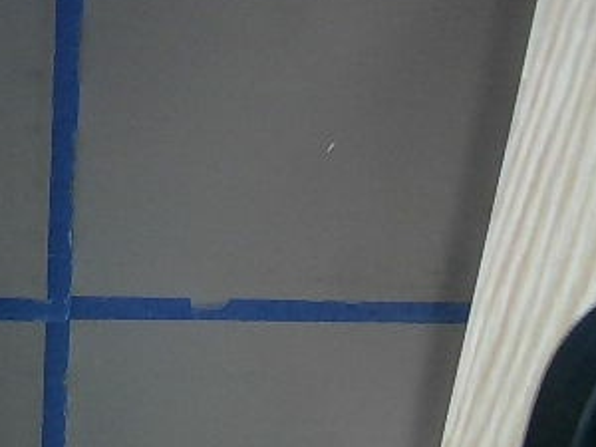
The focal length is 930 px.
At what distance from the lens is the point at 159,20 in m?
0.35

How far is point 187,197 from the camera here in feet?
1.21

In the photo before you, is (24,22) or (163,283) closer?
(24,22)

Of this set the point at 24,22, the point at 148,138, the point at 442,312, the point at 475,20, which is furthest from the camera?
the point at 442,312

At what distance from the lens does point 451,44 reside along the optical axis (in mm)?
382

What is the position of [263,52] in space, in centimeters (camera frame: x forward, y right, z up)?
(36.1, -1.4, 6.5)

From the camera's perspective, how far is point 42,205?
13.88 inches

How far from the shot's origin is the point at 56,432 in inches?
14.86

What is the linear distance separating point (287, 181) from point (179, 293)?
63mm

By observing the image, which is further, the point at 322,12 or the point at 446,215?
the point at 446,215

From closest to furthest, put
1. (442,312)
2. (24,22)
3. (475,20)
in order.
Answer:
1. (24,22)
2. (475,20)
3. (442,312)

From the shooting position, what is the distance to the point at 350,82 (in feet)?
1.23

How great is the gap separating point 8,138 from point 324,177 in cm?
12.5

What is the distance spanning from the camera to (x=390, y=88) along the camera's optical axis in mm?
379

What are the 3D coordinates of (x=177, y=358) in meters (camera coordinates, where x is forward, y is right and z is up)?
(0.384, -0.050, -0.057)

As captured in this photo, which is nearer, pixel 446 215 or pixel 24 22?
pixel 24 22

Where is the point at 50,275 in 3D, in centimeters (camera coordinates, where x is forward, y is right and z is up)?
(36.0, -9.8, -2.0)

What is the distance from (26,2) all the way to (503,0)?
7.25 inches

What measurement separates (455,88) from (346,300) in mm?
97

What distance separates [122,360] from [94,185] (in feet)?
0.24

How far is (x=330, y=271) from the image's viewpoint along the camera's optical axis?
39.2 cm

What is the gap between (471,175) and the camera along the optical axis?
0.40 m
